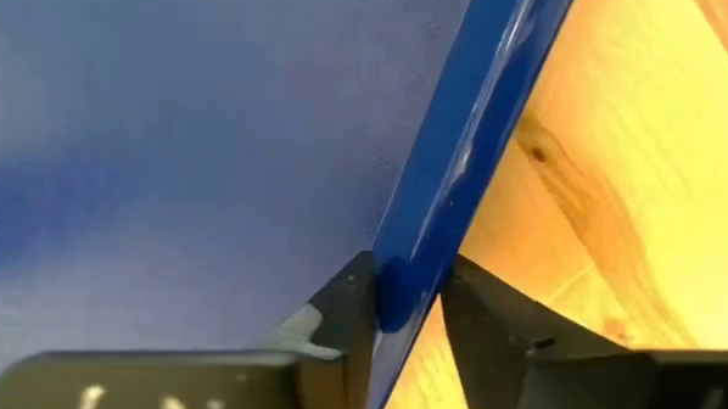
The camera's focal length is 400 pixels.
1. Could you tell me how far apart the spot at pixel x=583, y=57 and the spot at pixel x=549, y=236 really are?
0.045 metres
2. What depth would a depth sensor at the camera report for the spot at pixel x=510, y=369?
0.066 metres
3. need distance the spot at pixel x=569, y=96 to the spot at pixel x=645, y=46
0.019 metres
